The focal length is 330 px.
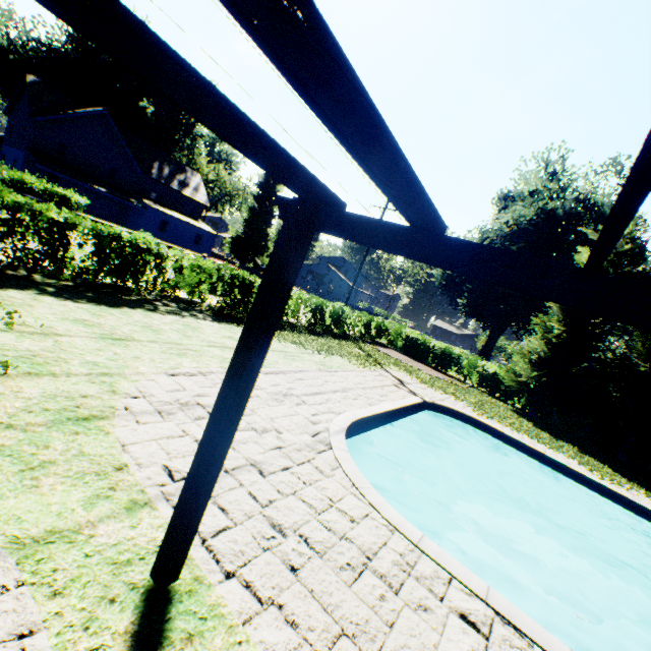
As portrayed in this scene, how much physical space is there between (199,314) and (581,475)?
14046 mm

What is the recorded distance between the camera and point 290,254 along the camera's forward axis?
84.4 inches

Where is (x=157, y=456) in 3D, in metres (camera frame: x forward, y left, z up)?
(3.79, 1.96, -1.52)

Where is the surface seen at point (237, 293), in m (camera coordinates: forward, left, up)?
(13.29, 3.59, 1.31)

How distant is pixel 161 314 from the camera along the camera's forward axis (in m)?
9.43

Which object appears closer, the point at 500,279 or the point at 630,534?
the point at 500,279

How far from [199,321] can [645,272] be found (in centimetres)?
4455

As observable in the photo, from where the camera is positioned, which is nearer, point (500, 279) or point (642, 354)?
point (500, 279)

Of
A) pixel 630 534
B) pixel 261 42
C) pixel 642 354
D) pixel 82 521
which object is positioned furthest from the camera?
pixel 642 354

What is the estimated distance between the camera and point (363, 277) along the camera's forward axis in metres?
78.6

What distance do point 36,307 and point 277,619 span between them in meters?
7.15

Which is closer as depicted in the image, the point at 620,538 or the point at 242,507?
the point at 242,507

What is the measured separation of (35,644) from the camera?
1.90 metres

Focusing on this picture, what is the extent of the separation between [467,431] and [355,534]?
10.6m

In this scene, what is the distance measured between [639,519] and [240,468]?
13055 millimetres

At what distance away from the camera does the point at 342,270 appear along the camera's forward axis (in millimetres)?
74375

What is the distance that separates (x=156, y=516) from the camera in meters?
3.04

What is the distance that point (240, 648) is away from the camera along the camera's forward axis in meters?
2.29

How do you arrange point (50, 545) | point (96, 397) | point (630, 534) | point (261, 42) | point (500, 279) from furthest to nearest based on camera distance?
point (630, 534), point (96, 397), point (50, 545), point (500, 279), point (261, 42)

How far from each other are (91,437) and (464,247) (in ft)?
13.9

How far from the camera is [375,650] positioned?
2641 mm

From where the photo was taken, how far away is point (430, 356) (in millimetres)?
24266

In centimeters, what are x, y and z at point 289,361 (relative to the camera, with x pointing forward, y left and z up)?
(1004, 111, -111)
